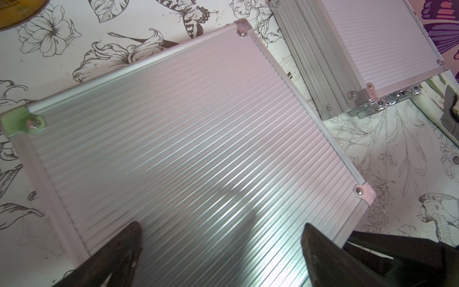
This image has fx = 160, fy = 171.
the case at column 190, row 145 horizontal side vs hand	Left.
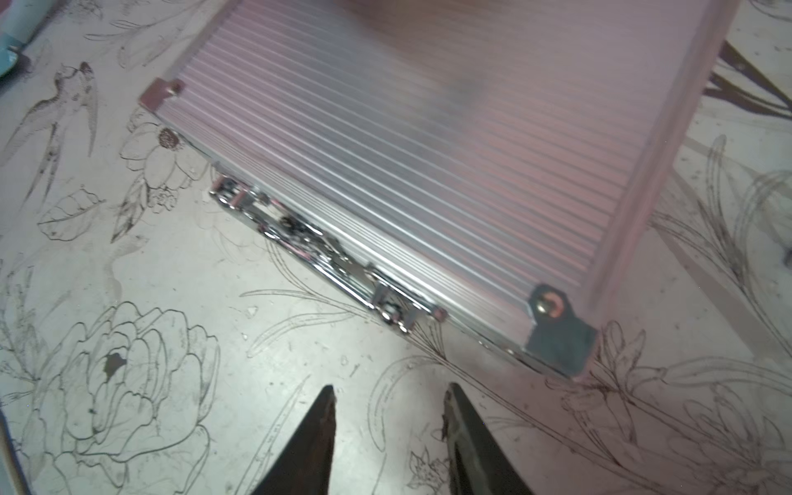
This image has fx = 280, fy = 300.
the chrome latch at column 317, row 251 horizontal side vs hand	Left.
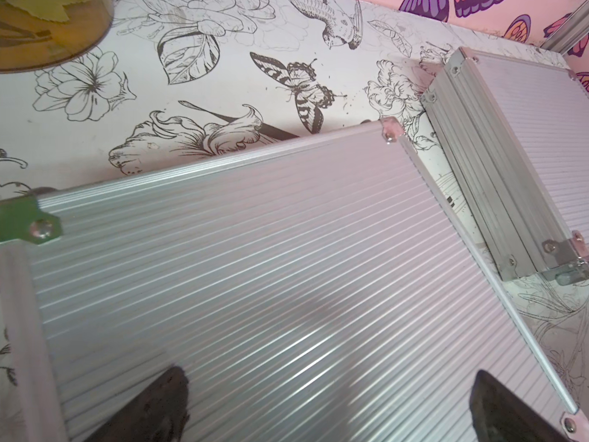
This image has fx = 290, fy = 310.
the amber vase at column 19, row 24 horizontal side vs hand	Left.
